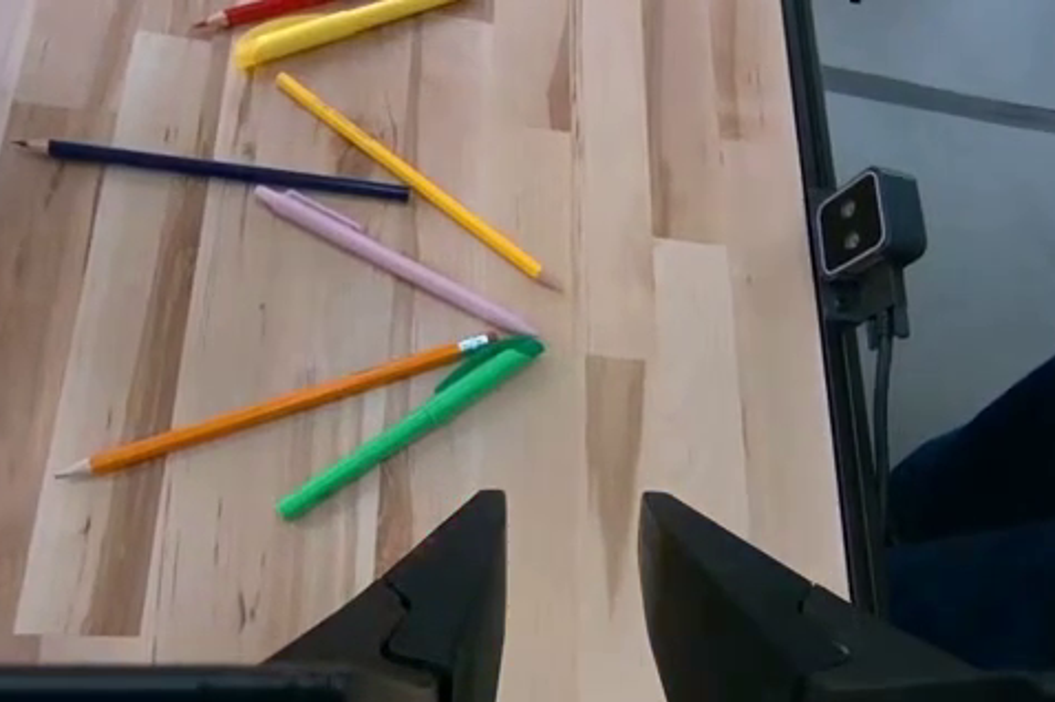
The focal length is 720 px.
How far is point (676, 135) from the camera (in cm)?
40.5
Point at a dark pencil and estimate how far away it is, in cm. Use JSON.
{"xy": [65, 151], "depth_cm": 32.0}
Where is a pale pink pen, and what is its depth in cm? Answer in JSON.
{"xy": [290, 206], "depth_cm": 33.6}
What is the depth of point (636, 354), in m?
0.363
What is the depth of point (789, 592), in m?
0.074
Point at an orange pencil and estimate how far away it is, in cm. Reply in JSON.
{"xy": [124, 455], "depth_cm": 29.2}
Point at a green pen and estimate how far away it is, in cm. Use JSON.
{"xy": [510, 354], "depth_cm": 33.5}
